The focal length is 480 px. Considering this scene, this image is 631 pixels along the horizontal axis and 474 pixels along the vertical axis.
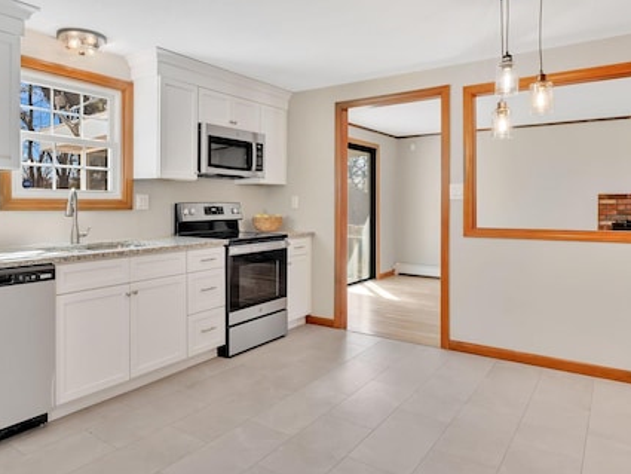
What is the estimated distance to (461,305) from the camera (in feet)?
12.7

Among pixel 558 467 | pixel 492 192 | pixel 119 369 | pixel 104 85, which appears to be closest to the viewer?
pixel 558 467

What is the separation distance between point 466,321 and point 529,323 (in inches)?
17.4

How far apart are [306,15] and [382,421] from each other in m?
2.34

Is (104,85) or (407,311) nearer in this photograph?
(104,85)

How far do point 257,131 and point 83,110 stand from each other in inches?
59.4

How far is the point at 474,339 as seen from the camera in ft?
12.6

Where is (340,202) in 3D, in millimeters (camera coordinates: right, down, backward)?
(226, -320, -4475)

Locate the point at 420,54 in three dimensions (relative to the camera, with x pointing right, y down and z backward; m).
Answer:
(0.77, -1.35, -3.58)

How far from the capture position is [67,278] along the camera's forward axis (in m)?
2.46

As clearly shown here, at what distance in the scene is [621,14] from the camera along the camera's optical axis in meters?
2.92

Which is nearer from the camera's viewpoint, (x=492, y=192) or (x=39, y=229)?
(x=39, y=229)

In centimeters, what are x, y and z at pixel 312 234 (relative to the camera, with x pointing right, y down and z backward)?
(-4, -3, -458)

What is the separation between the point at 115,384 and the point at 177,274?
0.78 metres

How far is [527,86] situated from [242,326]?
2.79 m

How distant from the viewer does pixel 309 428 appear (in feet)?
8.17

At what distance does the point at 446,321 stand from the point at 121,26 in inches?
125

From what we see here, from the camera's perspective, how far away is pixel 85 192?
126 inches

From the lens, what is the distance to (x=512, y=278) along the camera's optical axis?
3677 mm

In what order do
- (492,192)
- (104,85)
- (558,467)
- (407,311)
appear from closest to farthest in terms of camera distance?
(558,467) < (104,85) < (407,311) < (492,192)

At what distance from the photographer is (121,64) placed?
3.40 meters

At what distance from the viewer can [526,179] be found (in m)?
6.80

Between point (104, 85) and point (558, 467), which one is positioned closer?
point (558, 467)
